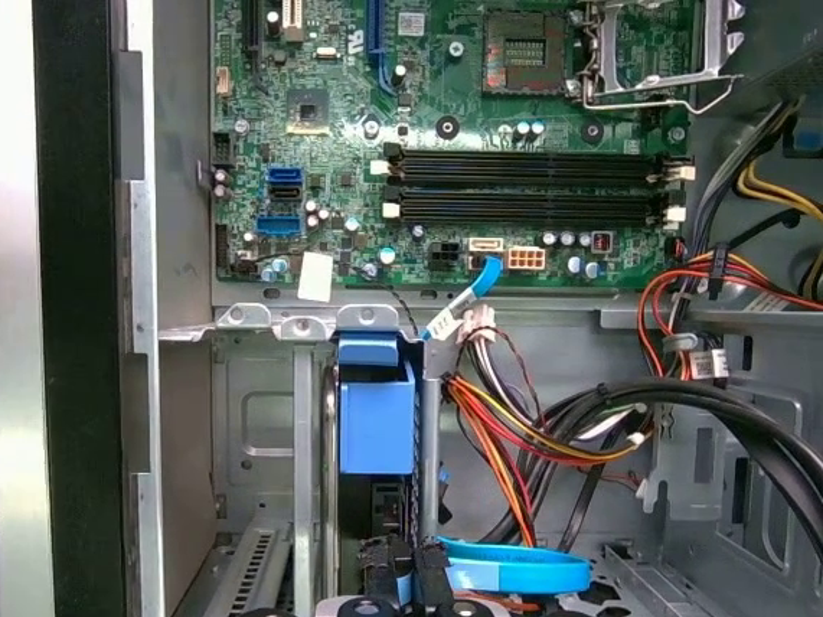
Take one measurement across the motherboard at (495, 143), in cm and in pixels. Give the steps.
Actual size ≈ 24.6 cm
Edge pixels: (212, 141), (687, 145)
Size in the image = √((687 - 212)² + (145 - 141)²) = 475 px
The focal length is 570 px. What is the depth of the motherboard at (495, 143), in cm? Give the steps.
Distance from the camera = focal length · actual size / size in the image = 570 · 24.6 / 475 = 29.5 cm
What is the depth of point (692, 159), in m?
0.281
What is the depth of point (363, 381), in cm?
16.4
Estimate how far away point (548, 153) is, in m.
0.291
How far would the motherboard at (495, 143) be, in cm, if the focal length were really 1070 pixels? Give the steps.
Distance from the camera = focal length · actual size / size in the image = 1070 · 24.6 / 475 = 55.4 cm
